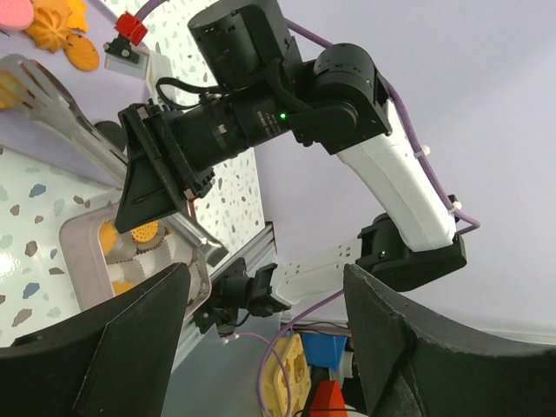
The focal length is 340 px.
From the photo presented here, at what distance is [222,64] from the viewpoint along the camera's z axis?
0.263 meters

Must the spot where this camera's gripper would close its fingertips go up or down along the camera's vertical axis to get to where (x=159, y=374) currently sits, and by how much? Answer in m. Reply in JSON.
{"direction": "down", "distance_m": 0.029}

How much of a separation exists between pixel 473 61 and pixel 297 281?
560 mm

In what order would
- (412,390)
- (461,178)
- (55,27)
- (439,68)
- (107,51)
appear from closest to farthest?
(412,390) < (107,51) < (55,27) < (439,68) < (461,178)

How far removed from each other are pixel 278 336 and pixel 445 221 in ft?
2.243

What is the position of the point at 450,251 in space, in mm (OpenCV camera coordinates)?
(188, 45, 380)

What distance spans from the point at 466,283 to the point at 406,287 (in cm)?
46.9

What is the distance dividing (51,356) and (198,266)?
51.0 cm

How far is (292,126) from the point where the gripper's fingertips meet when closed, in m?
0.165

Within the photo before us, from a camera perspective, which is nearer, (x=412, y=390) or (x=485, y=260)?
(x=412, y=390)

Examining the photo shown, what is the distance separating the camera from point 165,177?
0.304 metres

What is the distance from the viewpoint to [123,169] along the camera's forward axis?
1.131ft

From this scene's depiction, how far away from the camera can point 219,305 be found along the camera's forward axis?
0.649 metres

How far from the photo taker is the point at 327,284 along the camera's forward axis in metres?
0.515

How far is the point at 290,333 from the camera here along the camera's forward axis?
0.969 metres

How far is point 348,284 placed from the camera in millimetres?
135

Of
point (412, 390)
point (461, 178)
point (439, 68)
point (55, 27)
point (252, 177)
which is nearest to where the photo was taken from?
point (412, 390)

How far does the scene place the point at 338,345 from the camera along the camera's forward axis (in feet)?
3.712

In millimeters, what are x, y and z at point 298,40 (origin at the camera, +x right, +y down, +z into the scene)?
(34, -395, 777)

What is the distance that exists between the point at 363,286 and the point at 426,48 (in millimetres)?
736

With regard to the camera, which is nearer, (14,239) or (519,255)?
(14,239)

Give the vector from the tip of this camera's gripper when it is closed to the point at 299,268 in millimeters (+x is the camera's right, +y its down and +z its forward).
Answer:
(34, 68, 405)

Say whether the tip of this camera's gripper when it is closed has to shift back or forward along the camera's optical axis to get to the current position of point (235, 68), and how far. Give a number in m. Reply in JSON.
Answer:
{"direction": "forward", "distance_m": 0.116}

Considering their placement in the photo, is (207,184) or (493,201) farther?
(493,201)

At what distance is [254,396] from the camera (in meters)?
0.798

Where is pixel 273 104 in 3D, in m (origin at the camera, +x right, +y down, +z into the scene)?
(-0.009, -0.091, 0.290)

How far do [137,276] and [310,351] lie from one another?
809 millimetres
